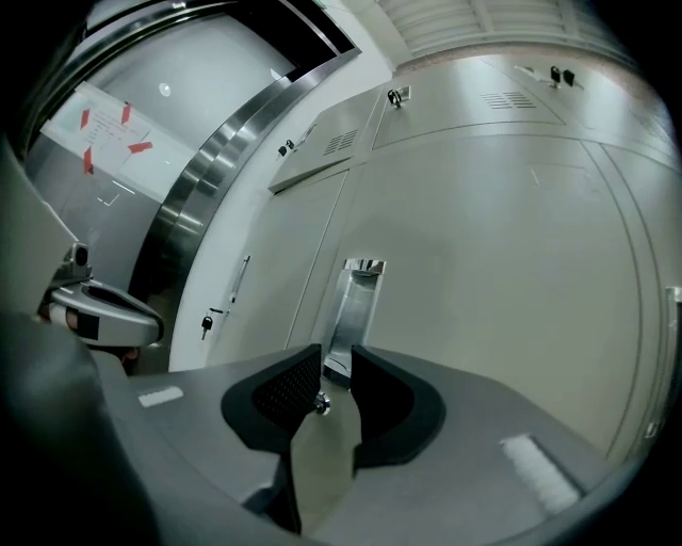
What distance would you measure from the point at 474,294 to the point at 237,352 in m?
0.32

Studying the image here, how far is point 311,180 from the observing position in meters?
0.29

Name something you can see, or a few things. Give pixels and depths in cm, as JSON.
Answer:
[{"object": "small round lock", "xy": [321, 404], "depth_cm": 11.0}, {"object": "handle", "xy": [356, 304], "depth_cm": 13.1}, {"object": "dark curved steel column", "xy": [203, 202], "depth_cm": 29.9}]

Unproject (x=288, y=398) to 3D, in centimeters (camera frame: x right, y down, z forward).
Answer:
(-2.5, 6.3, 6.2)

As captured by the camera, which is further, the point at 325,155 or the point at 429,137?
the point at 325,155

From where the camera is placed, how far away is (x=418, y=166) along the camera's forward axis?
0.14 meters

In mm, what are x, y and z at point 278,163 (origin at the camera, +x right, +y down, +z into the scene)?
(-193, -328, 440)

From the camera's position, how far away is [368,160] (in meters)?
0.20

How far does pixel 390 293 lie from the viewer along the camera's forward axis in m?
0.12

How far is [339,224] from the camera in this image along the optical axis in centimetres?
18.4

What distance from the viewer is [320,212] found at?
220mm

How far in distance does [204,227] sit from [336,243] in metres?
0.35

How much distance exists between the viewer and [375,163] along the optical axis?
0.623 feet

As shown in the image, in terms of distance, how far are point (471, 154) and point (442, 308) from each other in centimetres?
15.2

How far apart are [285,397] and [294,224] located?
23.6cm

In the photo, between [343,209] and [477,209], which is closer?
[477,209]

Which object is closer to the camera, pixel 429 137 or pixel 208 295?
pixel 429 137

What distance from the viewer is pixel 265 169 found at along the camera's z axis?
0.41m
